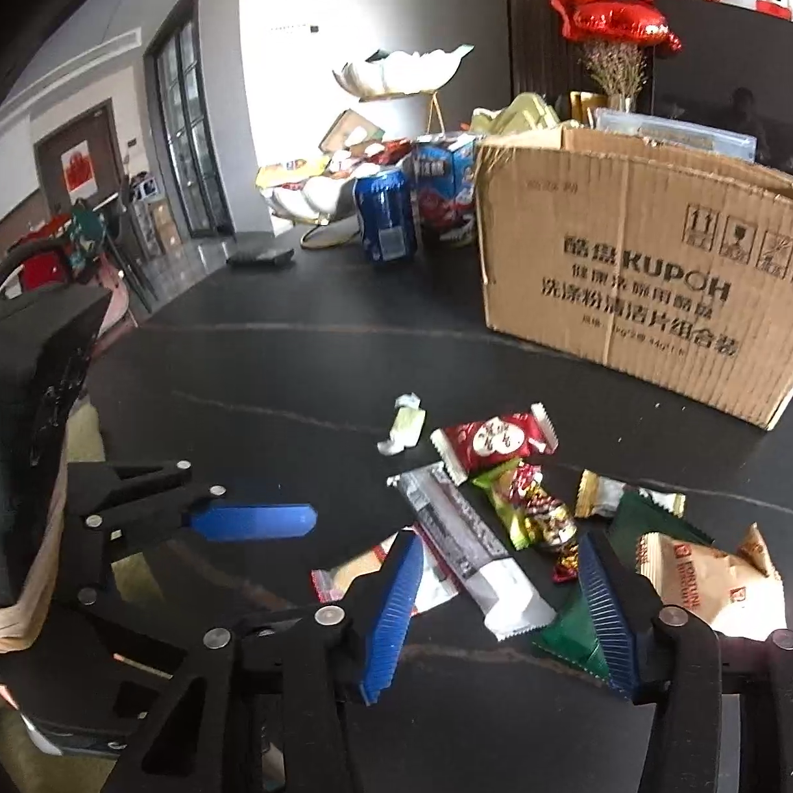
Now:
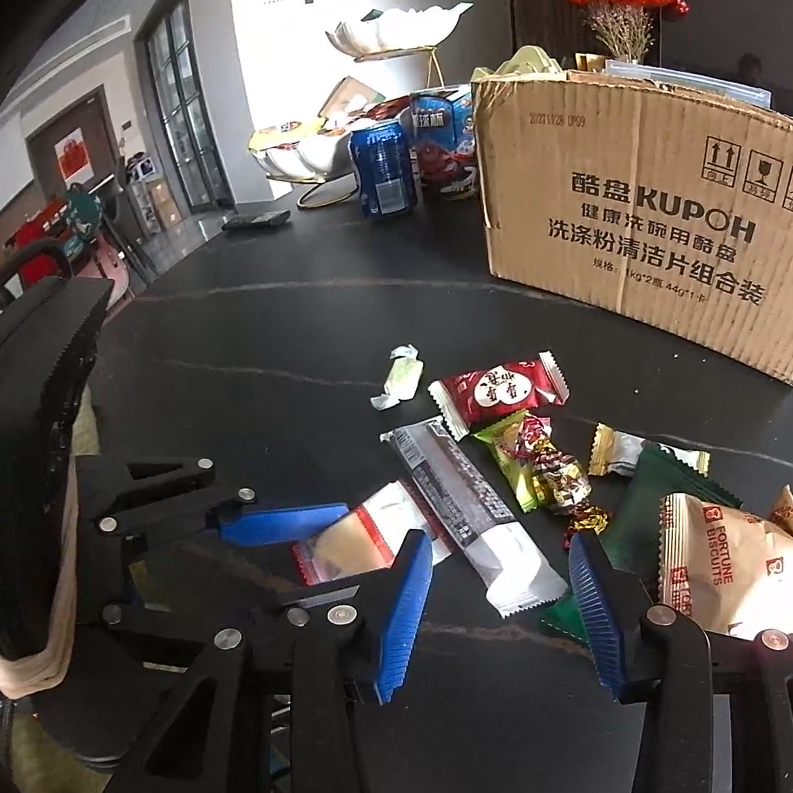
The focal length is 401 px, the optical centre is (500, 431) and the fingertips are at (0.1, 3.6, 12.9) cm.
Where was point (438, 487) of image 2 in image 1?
[441, 527]
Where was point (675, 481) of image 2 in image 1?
[651, 522]
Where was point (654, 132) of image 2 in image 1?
[640, 200]
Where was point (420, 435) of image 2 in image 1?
[424, 480]
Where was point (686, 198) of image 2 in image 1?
[667, 261]
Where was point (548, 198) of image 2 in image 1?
[542, 259]
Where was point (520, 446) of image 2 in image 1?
[513, 492]
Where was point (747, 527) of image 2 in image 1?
[714, 562]
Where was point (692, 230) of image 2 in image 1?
[673, 290]
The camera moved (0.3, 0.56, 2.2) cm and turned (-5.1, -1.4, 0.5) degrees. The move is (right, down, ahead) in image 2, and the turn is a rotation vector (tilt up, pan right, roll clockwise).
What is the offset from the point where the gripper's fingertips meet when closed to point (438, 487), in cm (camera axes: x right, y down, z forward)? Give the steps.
Same point in image 1: (441, 527)
Lens distortion: too large to triangulate
Depth ≈ 16.4 cm
Right of the camera = (x - centre x) * depth / focal length = (438 - 500) * 16.4 / 401 = -2.5 cm
Down from the camera = (y - centre y) * depth / focal length = (487 - 431) * 16.4 / 401 = 2.3 cm
Offset = (right, down, depth) - fingertips = (-2.5, 2.3, 16.4) - (0.1, 3.6, 12.9) = (-2.6, -1.3, 3.5) cm
Is that point where the fingertips would close? no
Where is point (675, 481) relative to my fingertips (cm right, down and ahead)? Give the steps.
Same point in image 1: (651, 522)
Lens distortion: small
Without the rotation = (651, 522) rotated by (5.1, 1.4, -0.5) degrees = (660, 484)
Shift in x = 660 - 675 = -15 px
Pixels from centre = 660 - 500 = 160 px
Depth = (focal length * move right - pixels from centre * move ahead) / shift = (401 * 0.3 - 160 * 2.2) / (-15) = (120.3 - 352) / (-15) = -231.7 / (-15) = 15.4 cm
Right of the camera ≈ 7.3 cm
Down from the camera ≈ 2.1 cm
Offset = (right, down, depth) - fingertips = (7.3, 2.1, 15.4) - (0.1, 3.6, 12.9) = (7.2, -1.5, 2.5) cm
Is that point where the fingertips would close? no
